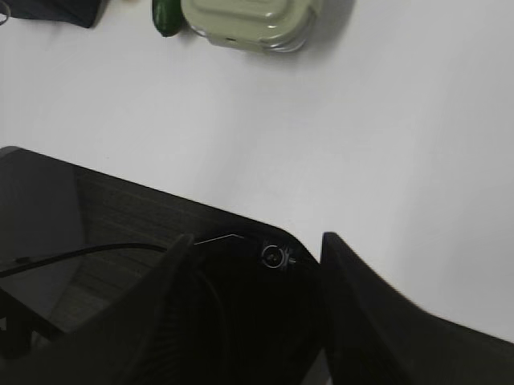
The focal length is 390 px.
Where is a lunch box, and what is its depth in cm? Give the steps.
Position in the image: (250, 19)
Edges: (189, 26), (313, 26)
Apparent size = 313 − 189 = 124 px
True size ≈ 9.1 cm
Distance from the camera = focal length × true size ÷ apparent size = 390 × 9.1 ÷ 124 = 28.6 cm
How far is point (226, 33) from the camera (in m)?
0.282
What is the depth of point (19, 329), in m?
0.471
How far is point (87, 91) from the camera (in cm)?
38.8
